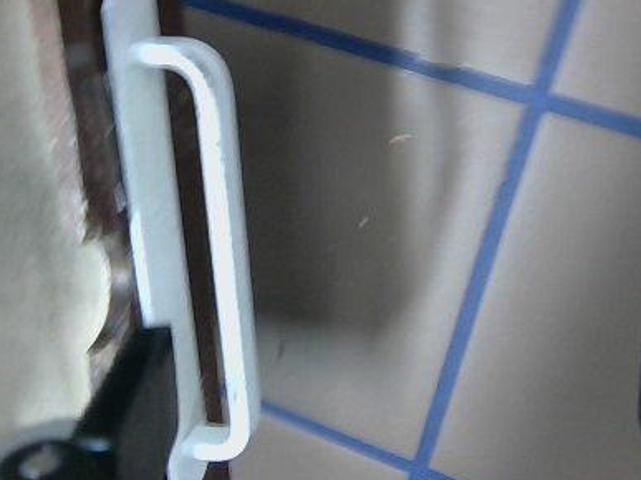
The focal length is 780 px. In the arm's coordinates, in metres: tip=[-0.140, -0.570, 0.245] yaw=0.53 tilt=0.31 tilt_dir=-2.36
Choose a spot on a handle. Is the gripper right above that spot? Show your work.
Handle: at (136, 53)
Where the gripper would land: (528, 100)
Error right in the picture: about -0.113 m
Error up in the picture: about 0.042 m
Picture right, in the arm's axes = (cos(yaw), sin(yaw)) = (cos(0.53), sin(0.53)) = (0.863, 0.506)
Picture up, in the arm's axes = (-sin(yaw), cos(yaw)) = (-0.506, 0.863)
Move = error right * picture right + error up * picture up = -0.113 * (0.863, 0.506) + 0.042 * (-0.506, 0.863) = (-0.119, -0.021) m
New position = tip + move = (-0.140, -0.570) + (-0.119, -0.021) = (-0.259, -0.591) m
Length of the move = sqrt((-0.119)^2 + (-0.021)^2) = 0.121 m
Lined up (within 0.02 m)? 0.121 >= 0.02, so no
